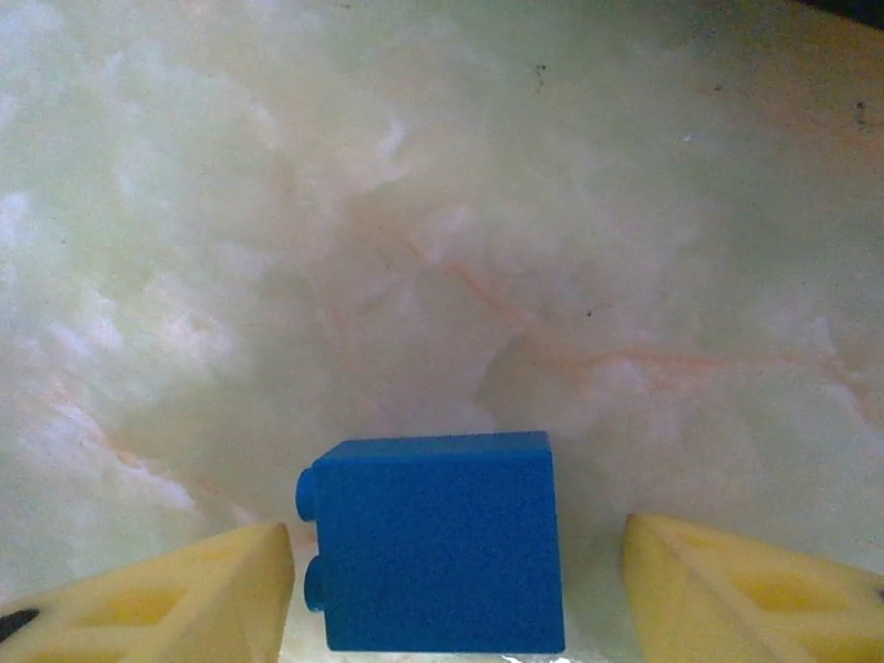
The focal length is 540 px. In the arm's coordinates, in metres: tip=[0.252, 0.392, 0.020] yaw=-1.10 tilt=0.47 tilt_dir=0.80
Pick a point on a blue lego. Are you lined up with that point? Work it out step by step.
Blue lego: at (434, 539)
Where the gripper would land: (456, 543)
Offset right in the picture ≈ -0.001 m
Offset up in the picture ≈ 0.004 m
Picture right, in the arm's axes = (cos(yaw), sin(yaw)) = (cos(-1.10), sin(-1.10)) = (0.454, -0.891)
Picture up, in the arm's axes = (-sin(yaw), cos(yaw)) = (0.891, 0.454)
Move = offset right × picture right + offset up × picture up = -0.001 × (0.454, -0.891) + 0.004 × (0.891, 0.454) = (0.003, 0.003) m
New position = tip + move = (0.252, 0.392) + (0.003, 0.003) = (0.255, 0.395) m
Distance to move = √(0.003² + 0.003²) = 0.004 m
Lined up (within 0.02 m)? 0.004 < 0.02, so yes
